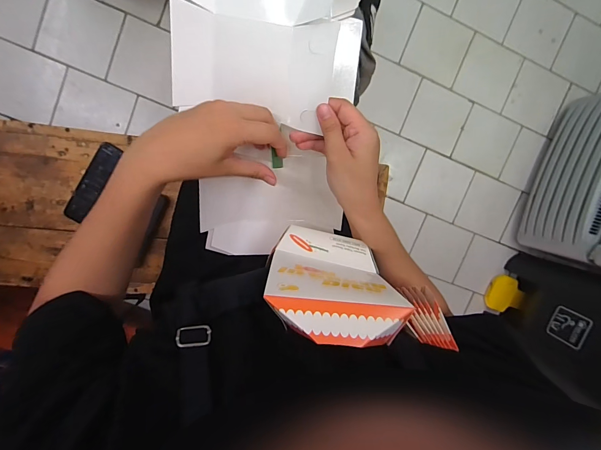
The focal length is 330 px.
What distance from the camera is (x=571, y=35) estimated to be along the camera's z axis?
1148 millimetres

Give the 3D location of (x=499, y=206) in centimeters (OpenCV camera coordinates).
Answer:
(72.9, -6.9, 120.9)

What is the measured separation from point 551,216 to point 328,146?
1092 mm

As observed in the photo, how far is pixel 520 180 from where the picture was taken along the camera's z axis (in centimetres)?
119.5

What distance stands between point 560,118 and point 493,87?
261 mm

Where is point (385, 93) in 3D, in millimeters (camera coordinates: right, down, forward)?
(281, -433, 1082)

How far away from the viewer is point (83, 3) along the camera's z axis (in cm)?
96.7

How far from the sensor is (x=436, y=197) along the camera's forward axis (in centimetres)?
117.9

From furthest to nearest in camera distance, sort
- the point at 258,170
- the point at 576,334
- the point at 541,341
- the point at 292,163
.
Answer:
the point at 541,341
the point at 576,334
the point at 292,163
the point at 258,170

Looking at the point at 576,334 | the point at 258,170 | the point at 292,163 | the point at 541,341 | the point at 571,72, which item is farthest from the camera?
the point at 571,72

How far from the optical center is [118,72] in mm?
1006

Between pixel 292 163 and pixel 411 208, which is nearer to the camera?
pixel 292 163

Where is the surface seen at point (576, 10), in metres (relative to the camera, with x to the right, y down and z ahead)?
(0.963, -0.749, 1.149)

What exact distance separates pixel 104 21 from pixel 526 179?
1.492m

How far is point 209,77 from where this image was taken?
35.8cm

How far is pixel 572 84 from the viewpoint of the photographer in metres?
1.187

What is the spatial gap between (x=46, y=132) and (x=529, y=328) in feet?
4.762

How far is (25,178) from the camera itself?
23.66 inches

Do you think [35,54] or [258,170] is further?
[35,54]

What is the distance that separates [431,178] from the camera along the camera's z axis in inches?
45.64

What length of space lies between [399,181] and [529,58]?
2.028 feet

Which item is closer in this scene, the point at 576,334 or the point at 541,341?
the point at 576,334

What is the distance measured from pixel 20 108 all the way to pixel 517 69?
1.610 meters
